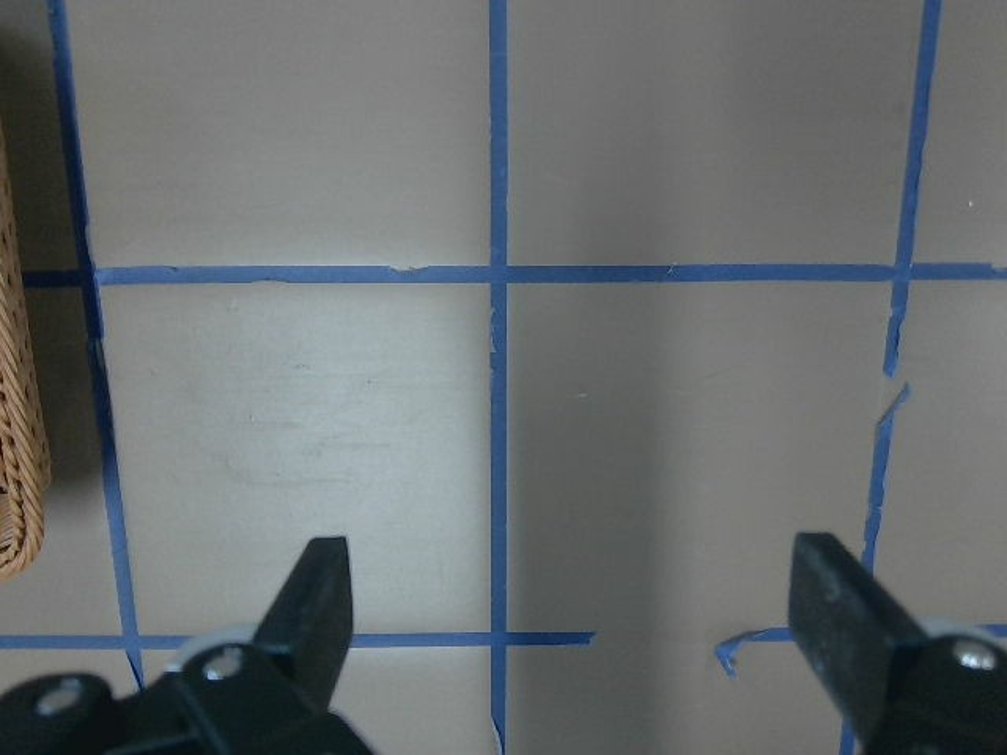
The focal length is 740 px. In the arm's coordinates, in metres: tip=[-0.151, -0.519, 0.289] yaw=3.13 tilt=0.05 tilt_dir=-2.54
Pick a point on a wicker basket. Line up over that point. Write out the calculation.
Wicker basket: at (22, 433)
Going straight down, the gripper lands at: (527, 353)
Gap right in the picture ≈ -0.265 m
Gap up in the picture ≈ -0.027 m
Picture right, in the arm's axes = (cos(yaw), sin(yaw)) = (cos(3.13), sin(3.13)) = (-1.000, 0.012)
Picture up, in the arm's axes = (-sin(yaw), cos(yaw)) = (-0.012, -1.000)
Move = gap right · picture right + gap up · picture up = -0.265 · (-1.000, 0.012) + (-0.027) · (-0.012, -1.000) = (0.265, 0.024) m
Goal = tip + move = (-0.151, -0.519) + (0.265, 0.024) = (0.114, -0.495) m
Distance to move = √(0.265² + 0.024²) = 0.266 m
Lined up already (within 0.02 m)? 0.266 ≥ 0.02, so no
